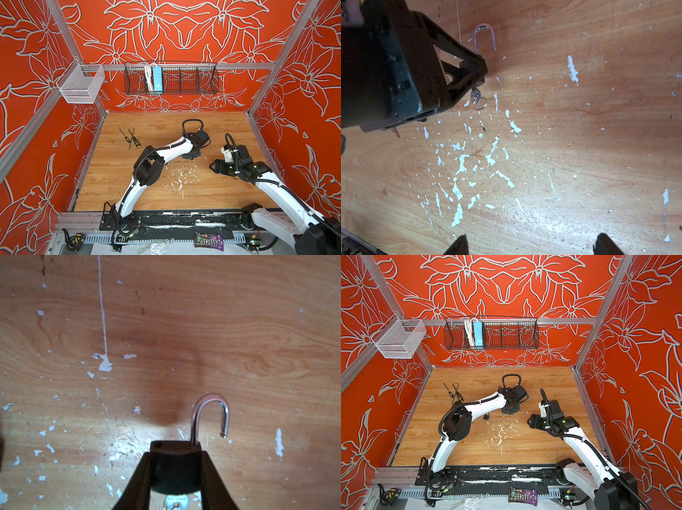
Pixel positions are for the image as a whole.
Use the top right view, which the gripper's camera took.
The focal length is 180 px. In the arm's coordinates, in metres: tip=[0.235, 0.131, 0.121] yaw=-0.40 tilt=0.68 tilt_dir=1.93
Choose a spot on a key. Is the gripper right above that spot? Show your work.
Key: at (474, 95)
Going straight down, the gripper lands at: (582, 192)
Error right in the picture ~ -0.134 m
Error up in the picture ~ 0.104 m
Picture right, in the arm's axes = (cos(yaw), sin(yaw)) = (cos(-0.40), sin(-0.40)) = (0.921, -0.389)
Picture up, in the arm's axes = (-sin(yaw), cos(yaw)) = (0.389, 0.921)
Move = error right * picture right + error up * picture up = -0.134 * (0.921, -0.389) + 0.104 * (0.389, 0.921) = (-0.083, 0.148) m
Goal = tip + move = (0.235, 0.131) + (-0.083, 0.148) = (0.152, 0.279) m
Distance to move = sqrt((-0.083)**2 + 0.148**2) = 0.170 m
Lined up (within 0.02 m)? 0.170 >= 0.02, so no
